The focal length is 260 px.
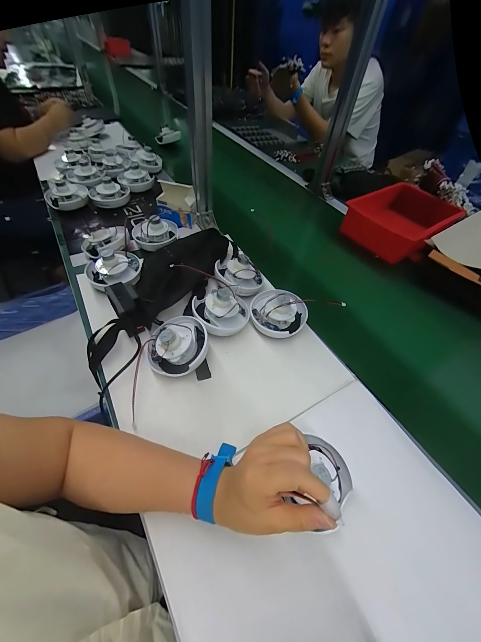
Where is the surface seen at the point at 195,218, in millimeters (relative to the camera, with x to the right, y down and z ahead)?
(-119, -269, 686)

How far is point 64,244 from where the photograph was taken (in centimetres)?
62.0

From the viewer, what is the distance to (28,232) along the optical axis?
3.155ft

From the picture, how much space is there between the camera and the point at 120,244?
56.5 cm

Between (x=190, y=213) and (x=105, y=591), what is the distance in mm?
669

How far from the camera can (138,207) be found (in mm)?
729

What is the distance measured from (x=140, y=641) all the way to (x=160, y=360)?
0.311 metres

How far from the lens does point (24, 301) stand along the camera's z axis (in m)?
0.691

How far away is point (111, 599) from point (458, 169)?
6.567 ft

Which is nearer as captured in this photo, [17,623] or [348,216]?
[17,623]

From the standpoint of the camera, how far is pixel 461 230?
642mm

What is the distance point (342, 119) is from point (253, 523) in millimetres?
864

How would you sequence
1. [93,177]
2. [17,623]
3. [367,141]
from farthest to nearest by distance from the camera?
[367,141], [93,177], [17,623]

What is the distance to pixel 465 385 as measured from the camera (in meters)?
0.496

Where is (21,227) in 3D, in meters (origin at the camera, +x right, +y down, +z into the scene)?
(-0.795, -0.339, 0.945)

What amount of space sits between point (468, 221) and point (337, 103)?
1.459ft

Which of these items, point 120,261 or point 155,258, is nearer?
point 120,261

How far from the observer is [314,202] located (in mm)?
1054

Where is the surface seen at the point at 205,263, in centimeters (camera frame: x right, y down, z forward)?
(-7.1, -11.8, 53.6)

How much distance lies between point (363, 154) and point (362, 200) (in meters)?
0.718

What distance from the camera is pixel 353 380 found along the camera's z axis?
45.4 centimetres

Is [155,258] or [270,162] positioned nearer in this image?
[155,258]

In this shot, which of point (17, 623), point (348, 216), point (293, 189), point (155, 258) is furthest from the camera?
point (293, 189)
